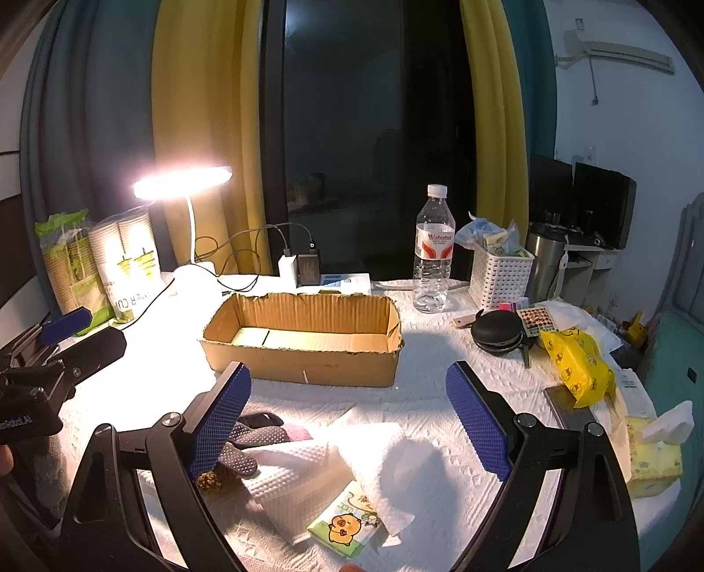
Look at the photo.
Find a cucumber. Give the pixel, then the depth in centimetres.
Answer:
I don't see a cucumber.
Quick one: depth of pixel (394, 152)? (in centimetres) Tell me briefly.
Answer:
Roughly 85.4 centimeters.
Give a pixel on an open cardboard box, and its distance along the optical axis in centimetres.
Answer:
(304, 365), 30.9 centimeters
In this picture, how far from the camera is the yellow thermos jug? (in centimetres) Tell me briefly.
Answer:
I can't answer that: there isn't a yellow thermos jug in the photo.
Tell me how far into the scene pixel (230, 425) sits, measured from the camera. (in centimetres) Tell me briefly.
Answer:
Approximately 8.6 centimeters.
